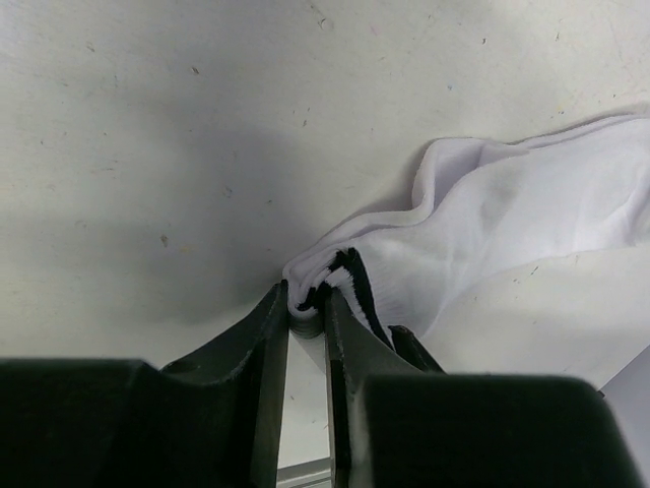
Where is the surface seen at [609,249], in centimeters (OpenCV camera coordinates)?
(20.4, 0.2, 28.0)

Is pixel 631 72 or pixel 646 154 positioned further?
pixel 646 154

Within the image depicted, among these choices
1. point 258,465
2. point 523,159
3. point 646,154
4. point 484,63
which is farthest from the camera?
point 646,154

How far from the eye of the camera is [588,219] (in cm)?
22.8

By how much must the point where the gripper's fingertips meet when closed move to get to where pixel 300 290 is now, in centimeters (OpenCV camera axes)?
(-0.3, -0.1, 0.7)

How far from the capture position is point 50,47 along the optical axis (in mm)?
83

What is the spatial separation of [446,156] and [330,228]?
5.2 centimetres

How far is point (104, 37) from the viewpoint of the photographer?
86mm

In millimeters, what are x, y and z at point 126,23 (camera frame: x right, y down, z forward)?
(-43, -49, 86)

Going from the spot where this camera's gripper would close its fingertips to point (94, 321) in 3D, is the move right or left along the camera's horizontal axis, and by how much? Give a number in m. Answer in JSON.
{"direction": "left", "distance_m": 0.069}

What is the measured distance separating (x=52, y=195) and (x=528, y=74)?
161 millimetres

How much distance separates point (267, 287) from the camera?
15.4 cm

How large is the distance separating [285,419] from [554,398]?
0.213 metres

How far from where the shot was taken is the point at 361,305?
0.171 meters

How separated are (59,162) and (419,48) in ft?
0.345

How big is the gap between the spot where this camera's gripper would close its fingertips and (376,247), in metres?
0.034

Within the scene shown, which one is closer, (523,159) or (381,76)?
(381,76)

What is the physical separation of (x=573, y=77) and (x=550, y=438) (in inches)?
6.82

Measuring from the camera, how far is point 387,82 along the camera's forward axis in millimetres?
123

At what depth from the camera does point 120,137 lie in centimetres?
9.9

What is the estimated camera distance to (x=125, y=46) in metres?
0.088

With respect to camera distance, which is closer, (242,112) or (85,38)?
(85,38)

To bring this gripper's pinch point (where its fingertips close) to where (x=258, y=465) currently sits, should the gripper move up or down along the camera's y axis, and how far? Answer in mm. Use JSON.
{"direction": "down", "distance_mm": 23}

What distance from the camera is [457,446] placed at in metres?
0.030

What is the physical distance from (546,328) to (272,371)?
0.311 meters

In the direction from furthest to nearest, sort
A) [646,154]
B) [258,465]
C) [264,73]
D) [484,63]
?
1. [646,154]
2. [484,63]
3. [264,73]
4. [258,465]

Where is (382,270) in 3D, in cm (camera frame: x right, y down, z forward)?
(2.5, 1.0, 17.0)
